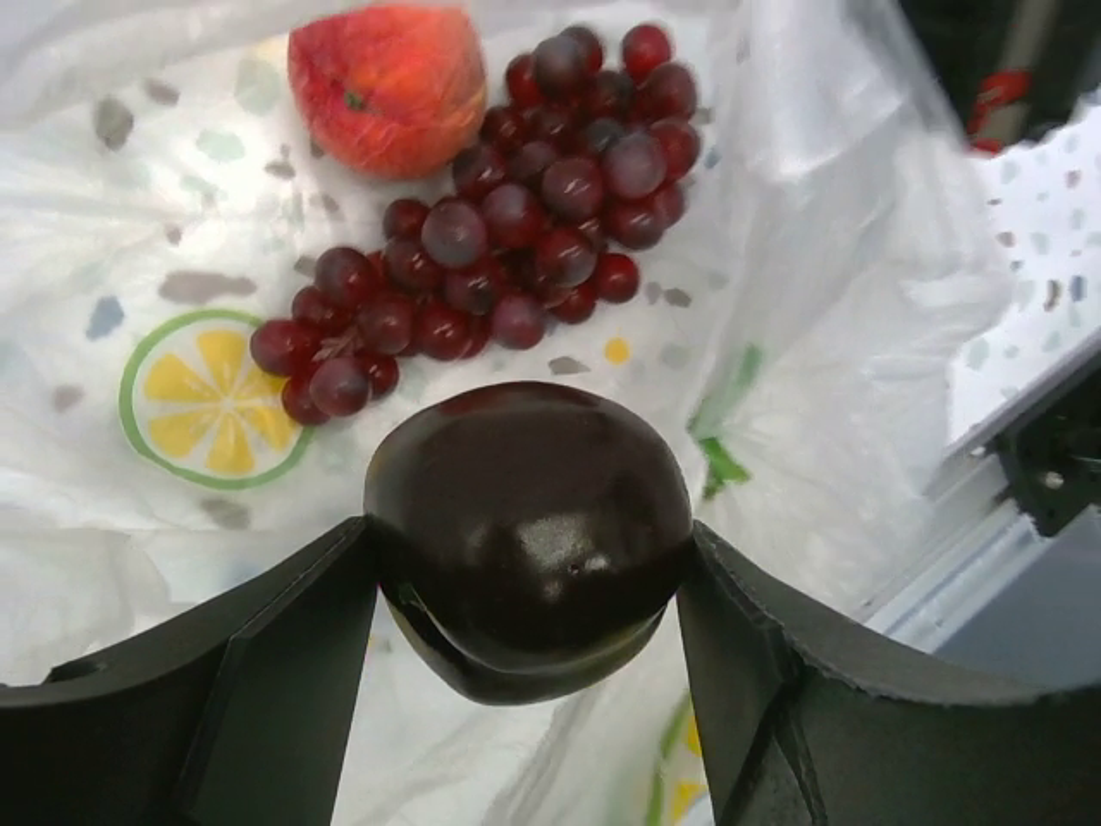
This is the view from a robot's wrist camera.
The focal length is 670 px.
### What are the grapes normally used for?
They are normally eaten as a snack or used to make juice or wine.

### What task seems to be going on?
A gripper seems to be picking up or placing a dark, shiny, rounded object.

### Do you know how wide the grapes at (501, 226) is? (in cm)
Around 1.9 centimetres across.

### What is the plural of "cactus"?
Cacti or cactuses.

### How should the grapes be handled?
Gently, without squeezing them.

